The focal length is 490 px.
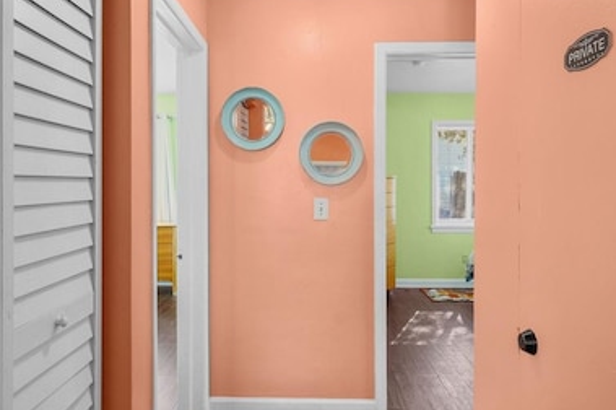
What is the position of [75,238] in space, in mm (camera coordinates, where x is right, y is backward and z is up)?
(-634, -1316, -90)

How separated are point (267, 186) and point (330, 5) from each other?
3.43ft

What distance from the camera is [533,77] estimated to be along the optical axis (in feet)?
4.15

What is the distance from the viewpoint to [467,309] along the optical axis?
5196 mm

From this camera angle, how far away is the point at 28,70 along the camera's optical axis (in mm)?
1075

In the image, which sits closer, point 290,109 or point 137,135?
point 137,135

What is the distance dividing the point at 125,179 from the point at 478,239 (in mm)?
1144

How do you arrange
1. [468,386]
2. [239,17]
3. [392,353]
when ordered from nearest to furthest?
[239,17], [468,386], [392,353]

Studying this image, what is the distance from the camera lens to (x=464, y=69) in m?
5.10

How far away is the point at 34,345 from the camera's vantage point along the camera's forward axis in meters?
1.11

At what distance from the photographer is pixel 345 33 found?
269 cm

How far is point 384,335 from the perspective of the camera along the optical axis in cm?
275

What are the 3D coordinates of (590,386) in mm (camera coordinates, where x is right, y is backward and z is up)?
(576, -1039, -370)

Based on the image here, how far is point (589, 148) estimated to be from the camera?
1.04 m

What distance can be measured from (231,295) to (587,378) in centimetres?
198

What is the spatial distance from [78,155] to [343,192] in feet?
5.33

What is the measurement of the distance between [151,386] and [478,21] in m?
1.69

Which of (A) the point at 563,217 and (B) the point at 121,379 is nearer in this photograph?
(A) the point at 563,217

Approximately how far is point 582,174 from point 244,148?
1908mm

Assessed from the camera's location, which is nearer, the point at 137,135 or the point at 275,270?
the point at 137,135

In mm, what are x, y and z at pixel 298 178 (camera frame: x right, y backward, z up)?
(-58, -2733, 150)

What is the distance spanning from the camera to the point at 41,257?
114cm

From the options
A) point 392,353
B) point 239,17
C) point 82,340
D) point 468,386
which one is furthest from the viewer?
point 392,353
